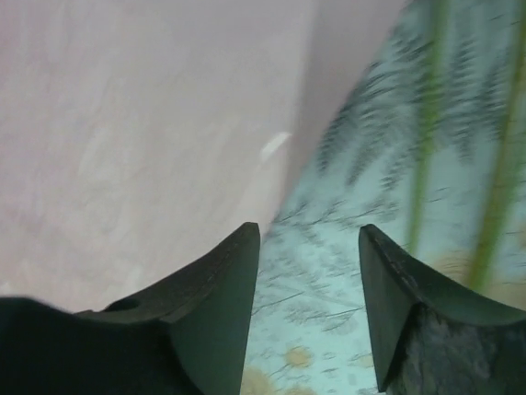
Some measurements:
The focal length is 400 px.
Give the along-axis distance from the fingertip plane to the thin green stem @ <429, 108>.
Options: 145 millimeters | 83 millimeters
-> 83 millimeters
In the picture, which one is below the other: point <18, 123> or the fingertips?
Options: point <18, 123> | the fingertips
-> the fingertips
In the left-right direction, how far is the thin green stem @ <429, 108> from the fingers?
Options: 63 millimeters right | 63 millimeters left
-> 63 millimeters right
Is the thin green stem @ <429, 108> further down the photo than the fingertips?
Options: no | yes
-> no
